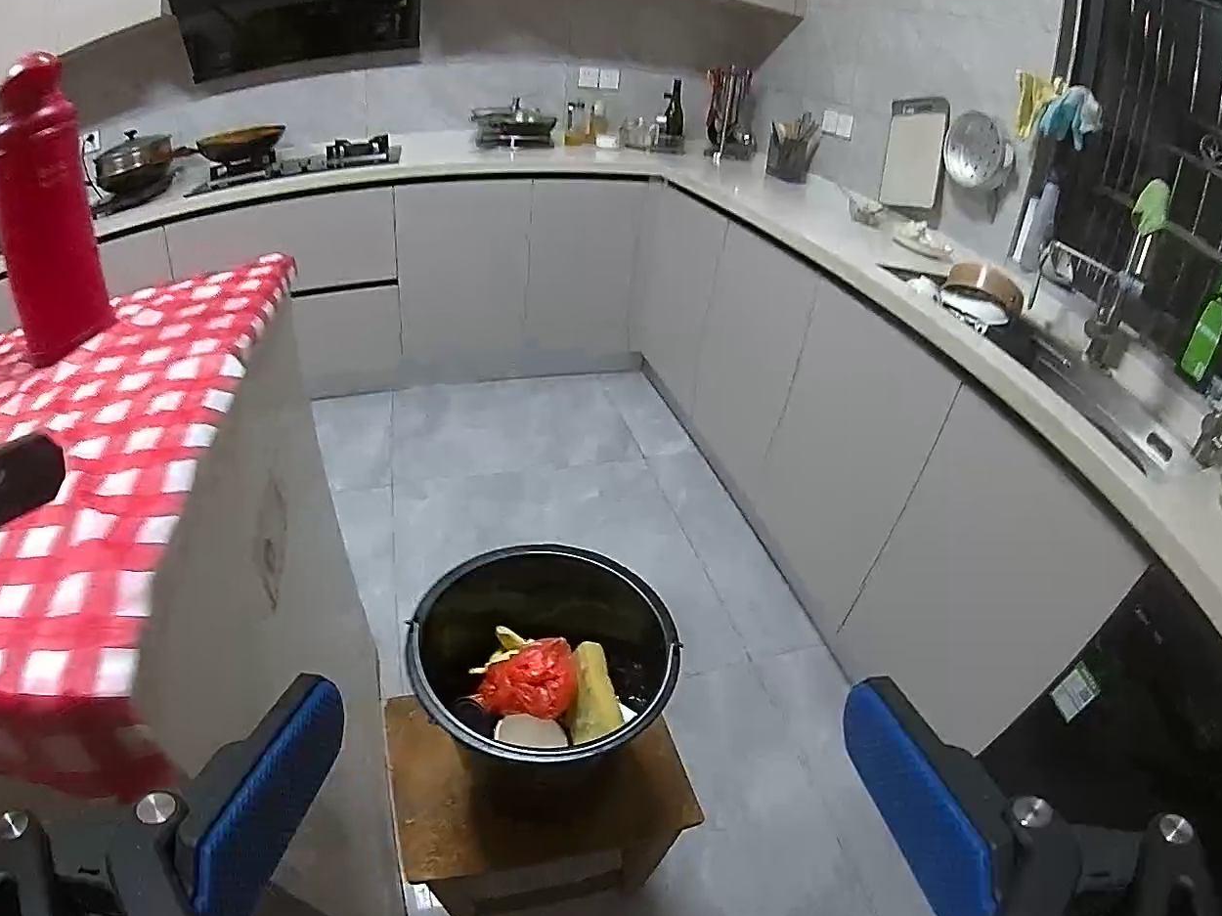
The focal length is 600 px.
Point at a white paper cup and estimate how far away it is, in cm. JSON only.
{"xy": [532, 728], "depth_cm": 51.7}
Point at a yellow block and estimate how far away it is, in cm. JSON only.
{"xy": [595, 694], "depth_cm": 52.1}
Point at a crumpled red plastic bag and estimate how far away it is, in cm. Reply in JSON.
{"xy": [530, 676], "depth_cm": 51.8}
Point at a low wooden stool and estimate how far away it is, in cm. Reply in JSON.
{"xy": [538, 834], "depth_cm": 60.4}
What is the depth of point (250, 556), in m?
0.502
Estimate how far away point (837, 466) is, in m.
1.213
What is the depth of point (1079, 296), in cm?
101.2
